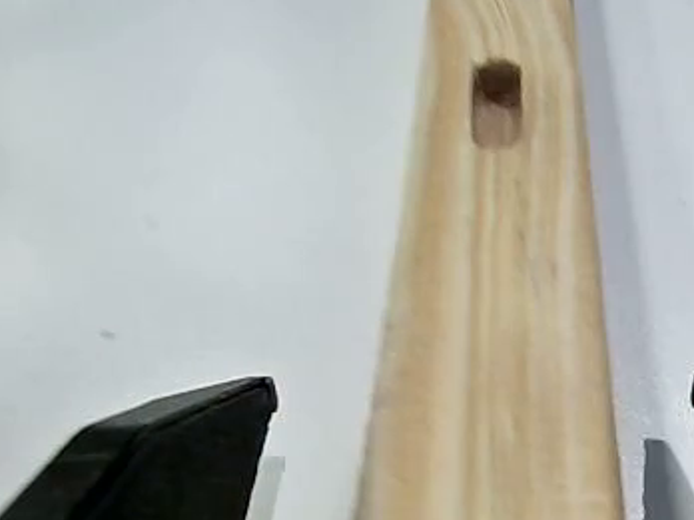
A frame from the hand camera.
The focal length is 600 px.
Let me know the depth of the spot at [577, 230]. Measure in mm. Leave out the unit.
111

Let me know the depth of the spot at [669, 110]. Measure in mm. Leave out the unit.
162

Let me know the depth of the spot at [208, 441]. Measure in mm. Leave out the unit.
84

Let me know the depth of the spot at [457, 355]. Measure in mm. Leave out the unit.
100

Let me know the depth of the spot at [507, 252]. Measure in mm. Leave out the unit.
111

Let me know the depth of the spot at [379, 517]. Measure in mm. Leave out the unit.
85

